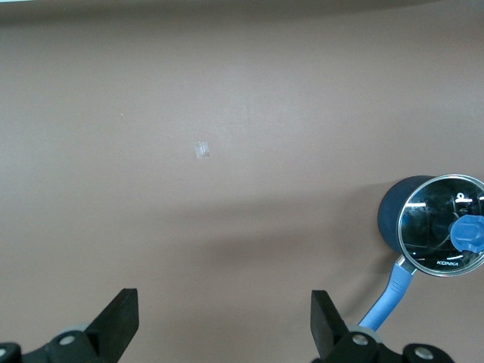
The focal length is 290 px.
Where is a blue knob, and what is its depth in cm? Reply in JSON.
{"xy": [467, 228], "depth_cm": 43.0}
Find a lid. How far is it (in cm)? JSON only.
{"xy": [448, 198], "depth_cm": 47.0}
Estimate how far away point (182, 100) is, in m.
0.533
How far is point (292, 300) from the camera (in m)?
0.571
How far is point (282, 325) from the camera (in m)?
0.575
